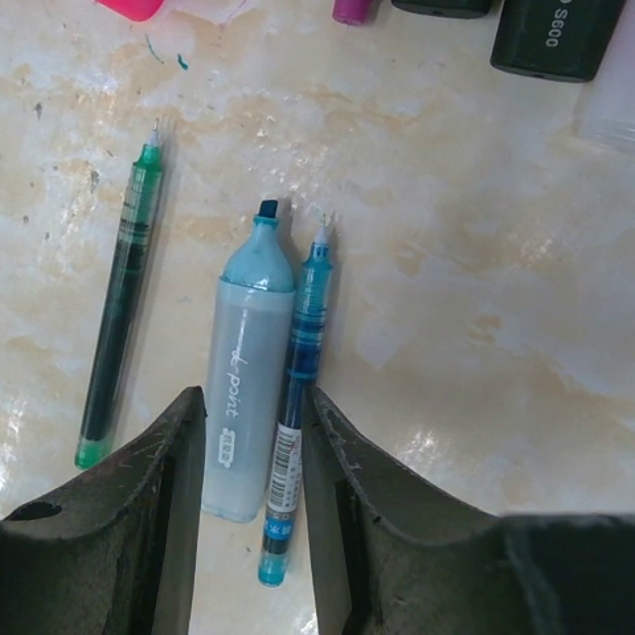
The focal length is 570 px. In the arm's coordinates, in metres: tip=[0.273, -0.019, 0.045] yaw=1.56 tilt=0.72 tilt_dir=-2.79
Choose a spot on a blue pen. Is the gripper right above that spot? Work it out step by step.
Blue pen: pixel (308, 316)
Where the gripper would land: (277, 376)
Gap right in the image ≈ 0.009 m
Gap up in the image ≈ 0.018 m
Image right, in the arm's axes = (cos(yaw), sin(yaw)) = (cos(1.56), sin(1.56)) = (0.011, 1.000)
Image up, in the arm's axes = (-sin(yaw), cos(yaw)) = (-1.000, 0.011)
Move = gap right × image right + gap up × image up = 0.009 × (0.011, 1.000) + 0.018 × (-1.000, 0.011) = (-0.018, 0.009) m
New position = tip + move = (0.273, -0.019) + (-0.018, 0.009) = (0.255, -0.010) m
Length of the move = √((-0.018)² + 0.009²) = 0.02012 m
Lined up (within 0.02 m)? 0.02012 ≥ 0.02, so no
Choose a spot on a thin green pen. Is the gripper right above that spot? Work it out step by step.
Thin green pen: pixel (142, 197)
Where the gripper would land: (277, 376)
Gap right in the image ≈ -0.046 m
Gap up in the image ≈ 0.052 m
Image right, in the arm's axes = (cos(yaw), sin(yaw)) = (cos(1.56), sin(1.56)) = (0.011, 1.000)
Image up, in the arm's axes = (-sin(yaw), cos(yaw)) = (-1.000, 0.011)
Move = gap right × image right + gap up × image up = -0.046 × (0.011, 1.000) + 0.052 × (-1.000, 0.011) = (-0.053, -0.045) m
New position = tip + move = (0.273, -0.019) + (-0.053, -0.045) = (0.220, -0.064) m
Length of the move = √((-0.053)² + (-0.045)²) = 0.070 m
Lined up (within 0.02 m)? 0.070 ≥ 0.02, so no
